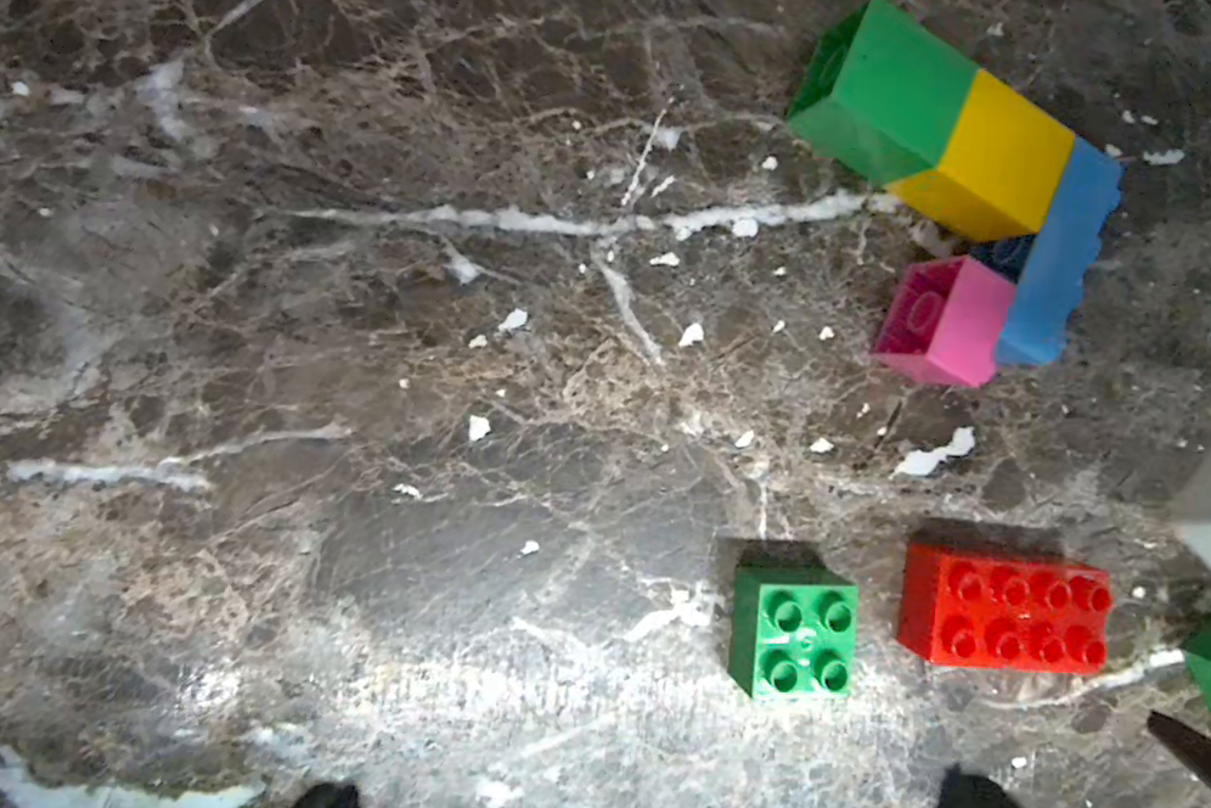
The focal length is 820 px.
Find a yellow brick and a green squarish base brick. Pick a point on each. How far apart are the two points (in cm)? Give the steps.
Yellow brick: pixel (986, 191), depth ~ 23.9 cm
Green squarish base brick: pixel (792, 611), depth ~ 23.7 cm
Gap across the image ~ 12.8 cm
Depth gap = 23.9 - 23.7 = 0.2 cm
Total distance = sqrt(gap across the image**2 + depth gap**2) = sqrt(12.8**2 + 0.2**2) = 12.8 cm
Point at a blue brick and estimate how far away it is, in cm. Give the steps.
Location: (1066, 241)
Edges: (1020, 364), (1100, 151)
Span in the image = sqrt((1100 - 1020)**2 + (364 - 151)**2) = 228 px
Actual span ~ 6.6 cm
Distance from the camera = focal length * actual span / span in the image = 820 * 6.6 / 228 = 23.7 cm
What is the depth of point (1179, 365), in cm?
29.5
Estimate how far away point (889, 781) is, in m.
0.267
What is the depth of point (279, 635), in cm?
22.2
